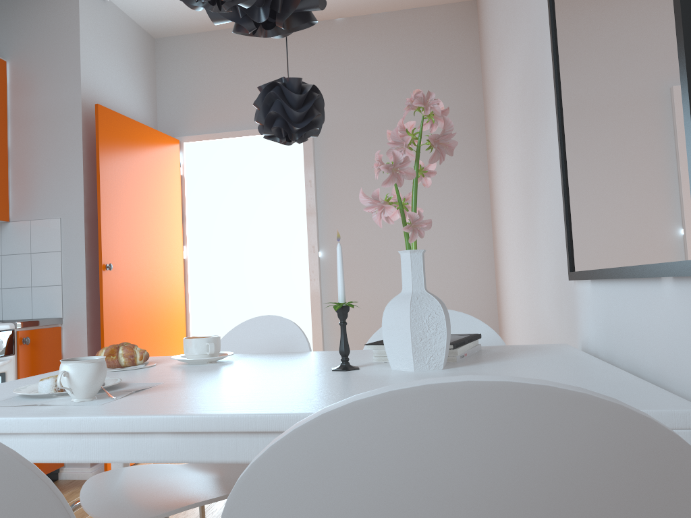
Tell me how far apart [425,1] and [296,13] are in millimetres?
2846

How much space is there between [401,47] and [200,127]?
147 cm

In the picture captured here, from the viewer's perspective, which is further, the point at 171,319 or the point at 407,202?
the point at 171,319

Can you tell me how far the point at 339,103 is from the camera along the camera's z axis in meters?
3.99

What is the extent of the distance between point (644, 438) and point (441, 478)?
151 millimetres

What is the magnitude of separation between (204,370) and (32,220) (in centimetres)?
245

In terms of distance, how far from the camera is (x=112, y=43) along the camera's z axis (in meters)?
3.69

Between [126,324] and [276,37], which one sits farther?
[126,324]

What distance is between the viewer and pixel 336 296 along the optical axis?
3923mm

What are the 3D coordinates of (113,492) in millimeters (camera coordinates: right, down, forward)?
(-538, 602, 1501)

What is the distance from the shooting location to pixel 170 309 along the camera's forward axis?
3871 mm

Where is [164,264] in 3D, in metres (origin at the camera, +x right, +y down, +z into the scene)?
(-1.04, 0.08, 3.84)

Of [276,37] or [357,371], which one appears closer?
[357,371]

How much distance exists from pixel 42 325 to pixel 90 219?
631 mm

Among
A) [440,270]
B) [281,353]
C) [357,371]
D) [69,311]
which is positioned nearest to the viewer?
[357,371]

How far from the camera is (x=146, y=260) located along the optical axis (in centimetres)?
365

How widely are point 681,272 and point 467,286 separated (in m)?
3.00

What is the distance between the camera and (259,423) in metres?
0.83

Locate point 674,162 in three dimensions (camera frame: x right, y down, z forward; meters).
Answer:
(0.48, -0.12, 0.82)

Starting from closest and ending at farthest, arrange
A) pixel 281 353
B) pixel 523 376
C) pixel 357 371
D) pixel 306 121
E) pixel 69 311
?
pixel 523 376
pixel 357 371
pixel 306 121
pixel 281 353
pixel 69 311

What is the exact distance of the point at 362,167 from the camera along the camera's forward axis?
12.9 feet

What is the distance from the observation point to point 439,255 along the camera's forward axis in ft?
12.5

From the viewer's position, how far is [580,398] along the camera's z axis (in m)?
0.43
